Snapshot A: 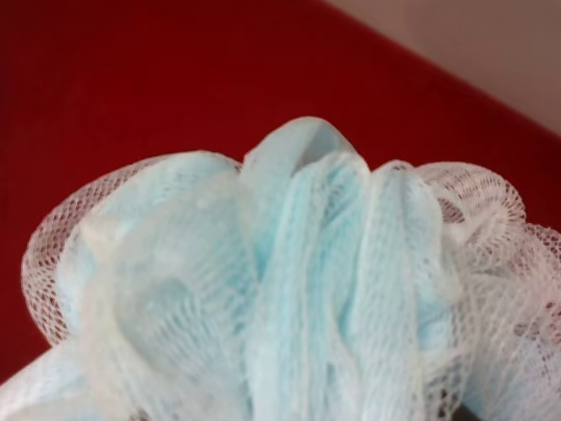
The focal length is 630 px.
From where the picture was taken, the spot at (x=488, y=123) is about 35 cm away.
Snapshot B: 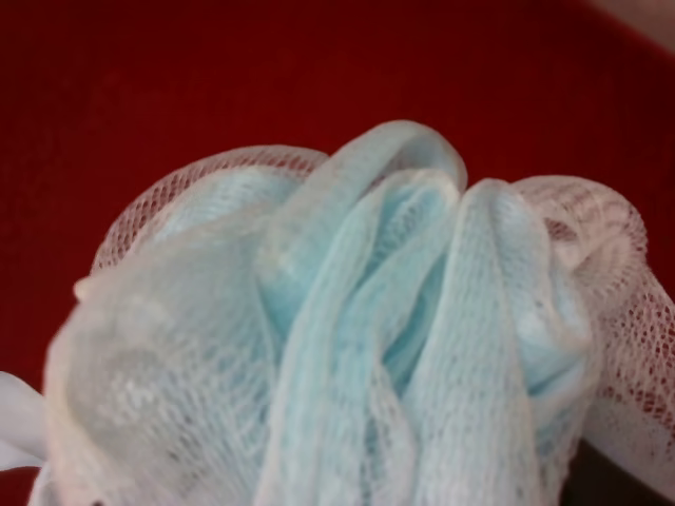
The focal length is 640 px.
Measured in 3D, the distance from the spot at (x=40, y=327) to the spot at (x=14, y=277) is 2 cm.
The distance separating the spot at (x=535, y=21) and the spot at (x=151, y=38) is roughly 13 cm.
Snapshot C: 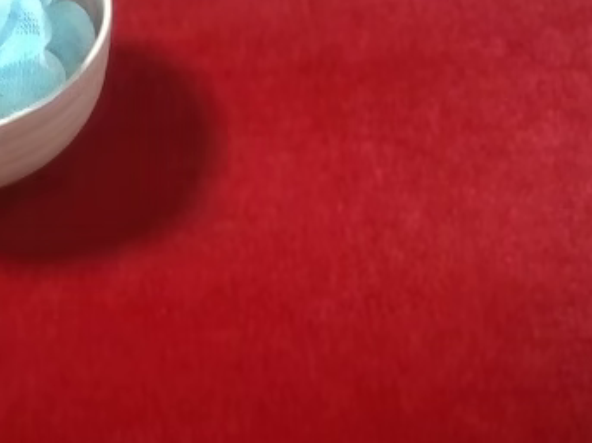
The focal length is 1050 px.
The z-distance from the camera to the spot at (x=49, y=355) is 43 cm.
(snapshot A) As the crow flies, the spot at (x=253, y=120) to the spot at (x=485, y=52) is 12 cm.
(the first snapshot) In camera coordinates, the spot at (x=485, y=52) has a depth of 33 cm.
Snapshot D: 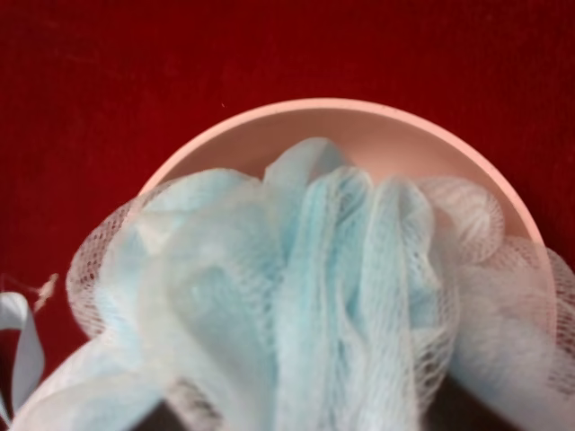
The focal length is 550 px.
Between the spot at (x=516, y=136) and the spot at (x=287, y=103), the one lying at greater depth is the spot at (x=516, y=136).
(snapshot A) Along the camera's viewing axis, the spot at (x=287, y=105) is 34 cm out.
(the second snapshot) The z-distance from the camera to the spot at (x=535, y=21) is 22 cm.
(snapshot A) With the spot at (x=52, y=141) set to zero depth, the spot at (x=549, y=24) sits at -5 cm.
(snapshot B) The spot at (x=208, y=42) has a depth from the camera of 22 cm.
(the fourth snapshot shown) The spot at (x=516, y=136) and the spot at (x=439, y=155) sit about 8 cm from each other.
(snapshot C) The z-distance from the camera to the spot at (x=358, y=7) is 57 cm.
